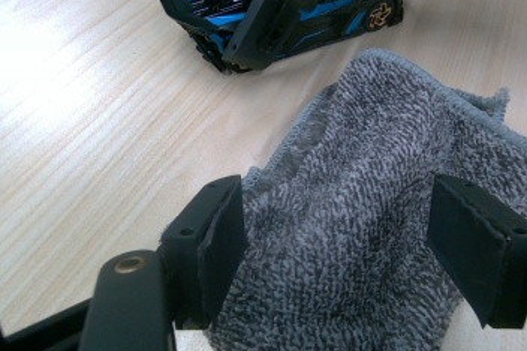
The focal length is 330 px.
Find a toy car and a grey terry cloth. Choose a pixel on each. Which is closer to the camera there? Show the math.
Toy car: pixel (249, 30), depth ≈ 15.4 cm
Grey terry cloth: pixel (343, 291), depth ≈ 8.8 cm
Depths: 8.8 < 15.4
Closer: grey terry cloth
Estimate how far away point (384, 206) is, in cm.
9.6
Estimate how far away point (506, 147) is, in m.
0.104
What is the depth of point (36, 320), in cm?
12.0
